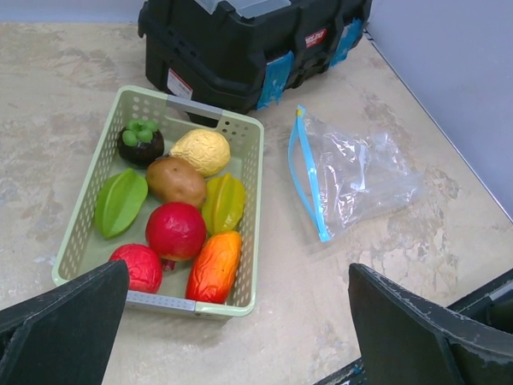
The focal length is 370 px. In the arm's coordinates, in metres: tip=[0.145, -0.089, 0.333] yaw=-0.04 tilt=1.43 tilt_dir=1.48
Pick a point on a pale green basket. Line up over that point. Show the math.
Pale green basket: at (140, 103)
Where the gripper would land: (160, 382)
Gap right in the picture ≈ -0.083 m
Gap up in the picture ≈ 0.347 m
Picture right, in the arm's axes = (cos(yaw), sin(yaw)) = (cos(-0.04), sin(-0.04)) = (0.999, -0.040)
Picture up, in the arm's axes = (-sin(yaw), cos(yaw)) = (0.040, 0.999)
Move = gap right × picture right + gap up × picture up = -0.083 × (0.999, -0.040) + 0.347 × (0.040, 0.999) = (-0.069, 0.350) m
Target = tip + move = (0.145, -0.089) + (-0.069, 0.350) = (0.076, 0.261) m
Distance to move = √((-0.069)² + 0.350²) = 0.357 m
Lined up to begin with (within 0.02 m)? 0.357 ≥ 0.02, so no
